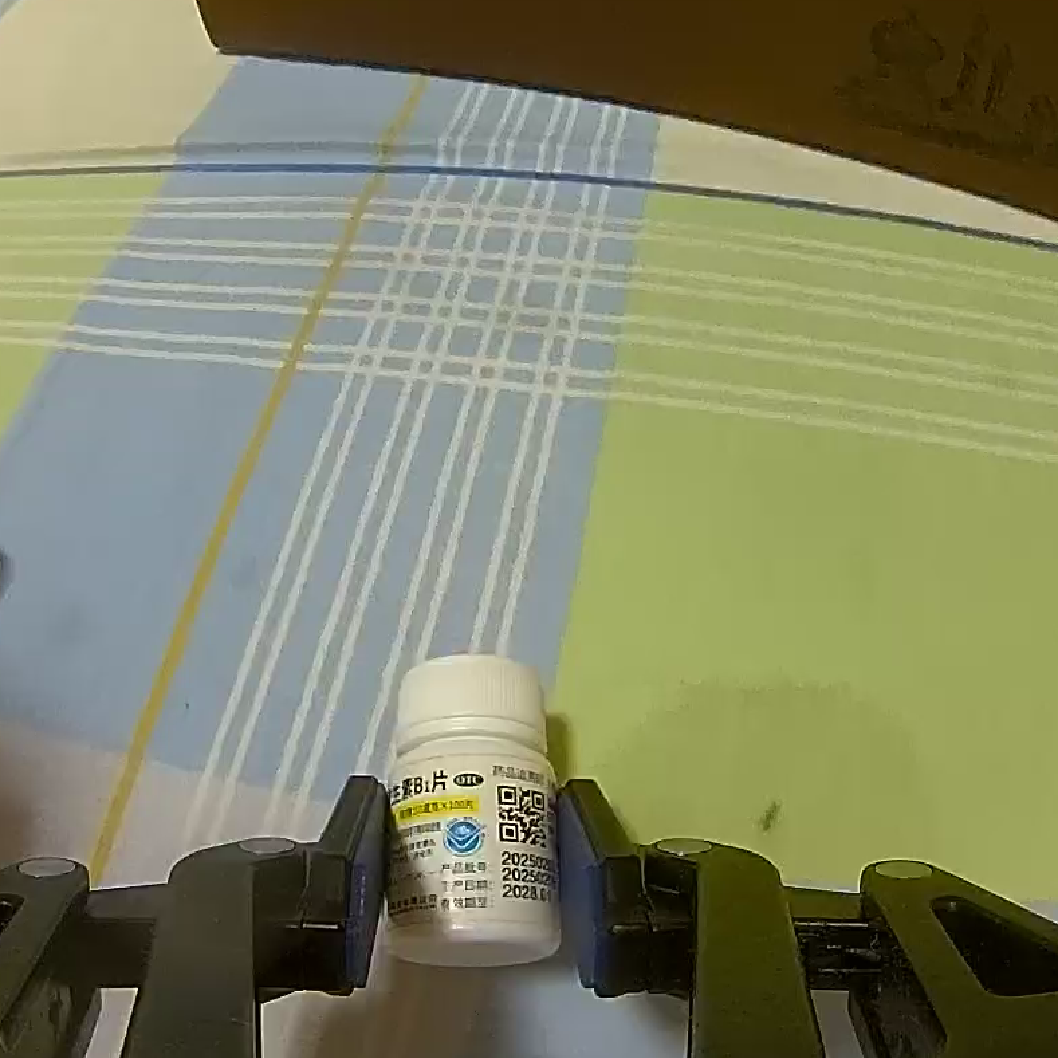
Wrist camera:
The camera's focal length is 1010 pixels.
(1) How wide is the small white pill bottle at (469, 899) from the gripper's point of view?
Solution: 21 millimetres
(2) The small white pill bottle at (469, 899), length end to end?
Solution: 42 millimetres
